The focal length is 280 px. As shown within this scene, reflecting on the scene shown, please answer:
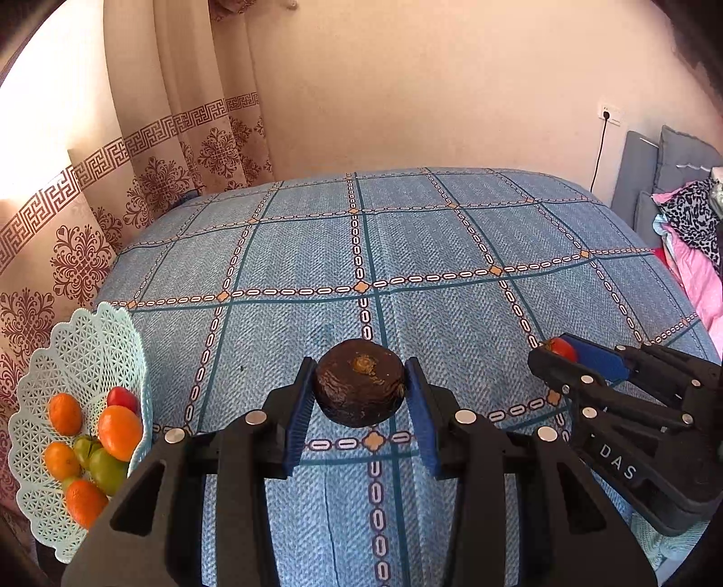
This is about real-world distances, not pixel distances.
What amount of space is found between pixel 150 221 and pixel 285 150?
26.78 inches

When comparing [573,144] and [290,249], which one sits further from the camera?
[573,144]

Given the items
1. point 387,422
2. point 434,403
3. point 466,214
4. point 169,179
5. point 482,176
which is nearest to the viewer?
point 434,403

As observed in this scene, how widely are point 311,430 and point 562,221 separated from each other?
1.172 feet

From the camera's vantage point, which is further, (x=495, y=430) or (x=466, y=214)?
(x=466, y=214)

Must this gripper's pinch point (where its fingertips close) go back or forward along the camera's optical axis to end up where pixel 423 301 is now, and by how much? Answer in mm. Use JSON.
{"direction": "forward", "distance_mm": 86}

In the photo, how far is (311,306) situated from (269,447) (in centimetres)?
15.8

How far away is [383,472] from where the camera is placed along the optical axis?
0.130 metres

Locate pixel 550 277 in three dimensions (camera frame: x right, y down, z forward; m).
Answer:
(0.184, -0.018, 0.220)

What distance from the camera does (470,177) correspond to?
15.45 inches

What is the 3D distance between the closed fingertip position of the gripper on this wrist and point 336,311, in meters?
0.090

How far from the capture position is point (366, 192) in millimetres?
364

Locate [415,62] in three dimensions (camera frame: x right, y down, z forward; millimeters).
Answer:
(197, -808, 690)

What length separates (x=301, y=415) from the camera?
0.086 metres

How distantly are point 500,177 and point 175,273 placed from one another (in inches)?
19.13

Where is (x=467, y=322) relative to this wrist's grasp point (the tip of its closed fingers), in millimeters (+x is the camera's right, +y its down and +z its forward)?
(83, -15, 68)

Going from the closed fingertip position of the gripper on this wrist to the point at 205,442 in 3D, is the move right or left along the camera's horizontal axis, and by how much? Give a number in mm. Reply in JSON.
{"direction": "left", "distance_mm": 47}

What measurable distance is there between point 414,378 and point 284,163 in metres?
1.060

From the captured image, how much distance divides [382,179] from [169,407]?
1.289ft

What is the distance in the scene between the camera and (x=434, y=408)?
0.081m

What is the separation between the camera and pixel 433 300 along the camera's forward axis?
21.6 cm

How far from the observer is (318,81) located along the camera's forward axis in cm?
74.3

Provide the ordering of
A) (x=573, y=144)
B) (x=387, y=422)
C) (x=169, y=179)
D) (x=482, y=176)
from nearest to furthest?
(x=387, y=422)
(x=482, y=176)
(x=169, y=179)
(x=573, y=144)

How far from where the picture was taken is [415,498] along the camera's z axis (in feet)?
0.386

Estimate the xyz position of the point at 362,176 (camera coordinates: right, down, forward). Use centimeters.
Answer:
(0.6, -19.2, 41.6)

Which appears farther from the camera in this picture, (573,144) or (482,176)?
(573,144)

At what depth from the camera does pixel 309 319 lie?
212 millimetres
